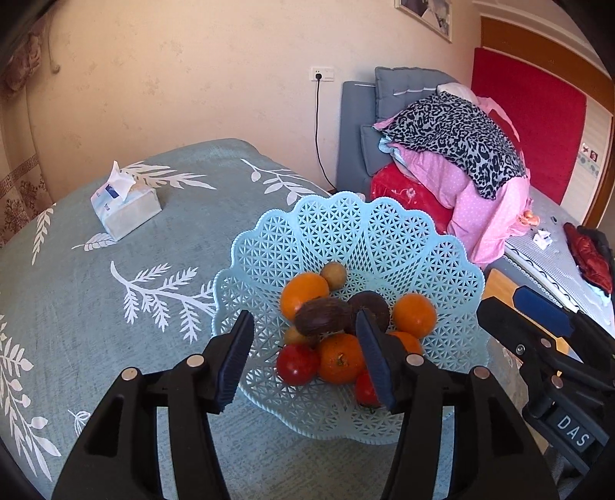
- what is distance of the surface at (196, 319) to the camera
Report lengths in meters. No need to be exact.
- The camera sees the surface at (196, 319) at a depth of 0.19m.
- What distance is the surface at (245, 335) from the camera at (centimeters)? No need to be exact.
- The estimated depth of the surface at (245, 335) from the camera is 10cm.
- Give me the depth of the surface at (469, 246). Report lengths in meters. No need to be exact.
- From the viewpoint of this photo, the surface at (469, 246) is 0.95m away.
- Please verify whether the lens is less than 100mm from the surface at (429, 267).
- no
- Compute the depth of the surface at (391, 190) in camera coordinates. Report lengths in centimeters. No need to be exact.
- The surface at (391, 190) has a depth from the camera of 127cm.
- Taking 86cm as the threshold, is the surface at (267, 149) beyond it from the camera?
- yes
